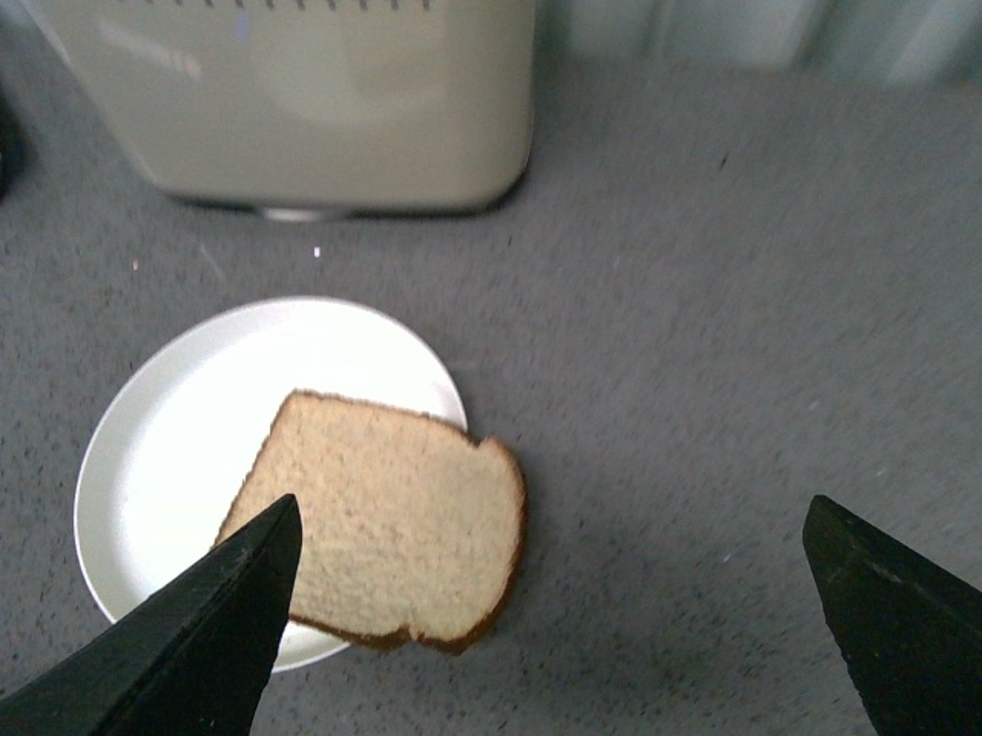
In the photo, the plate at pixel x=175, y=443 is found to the left of the gripper.
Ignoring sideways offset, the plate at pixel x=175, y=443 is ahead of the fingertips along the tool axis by 18cm.
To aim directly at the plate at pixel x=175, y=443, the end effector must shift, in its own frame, down.
